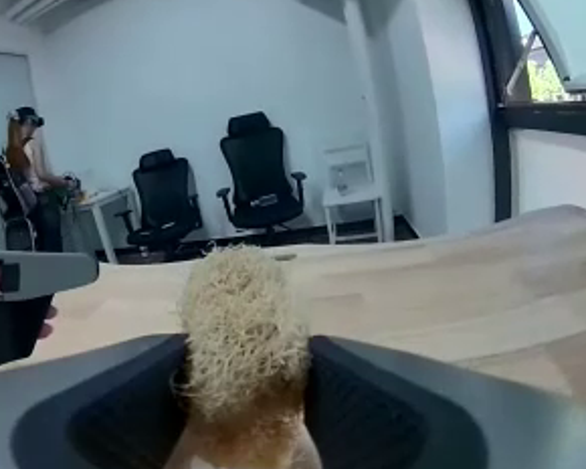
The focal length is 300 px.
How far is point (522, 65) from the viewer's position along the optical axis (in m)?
1.10

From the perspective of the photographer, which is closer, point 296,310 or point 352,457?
point 352,457

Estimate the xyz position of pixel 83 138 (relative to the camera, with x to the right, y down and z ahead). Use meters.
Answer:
(-2.113, -0.934, 2.527)

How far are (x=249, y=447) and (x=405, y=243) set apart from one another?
0.55 meters

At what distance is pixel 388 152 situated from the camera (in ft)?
7.12

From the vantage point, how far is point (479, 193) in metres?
1.39

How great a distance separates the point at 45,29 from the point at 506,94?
13.352 ft

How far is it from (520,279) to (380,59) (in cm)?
198.2

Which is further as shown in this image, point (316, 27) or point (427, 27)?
point (316, 27)

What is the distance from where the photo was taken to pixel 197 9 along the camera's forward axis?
2.07 meters

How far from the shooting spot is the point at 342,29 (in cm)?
206.9

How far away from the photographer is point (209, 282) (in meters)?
0.12

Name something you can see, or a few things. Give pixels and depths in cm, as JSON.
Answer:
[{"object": "person", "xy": [25, 174], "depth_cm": 192.3}, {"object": "scrubber", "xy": [247, 344], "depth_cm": 10.5}]

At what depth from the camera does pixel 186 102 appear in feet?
7.75

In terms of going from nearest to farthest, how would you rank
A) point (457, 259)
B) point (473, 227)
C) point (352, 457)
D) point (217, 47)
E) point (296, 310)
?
point (352, 457) → point (296, 310) → point (457, 259) → point (473, 227) → point (217, 47)

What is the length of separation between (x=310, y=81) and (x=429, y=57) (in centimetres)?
123.5

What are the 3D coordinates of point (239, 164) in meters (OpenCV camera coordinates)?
(-0.425, -0.557, 2.356)

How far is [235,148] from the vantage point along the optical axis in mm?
2337
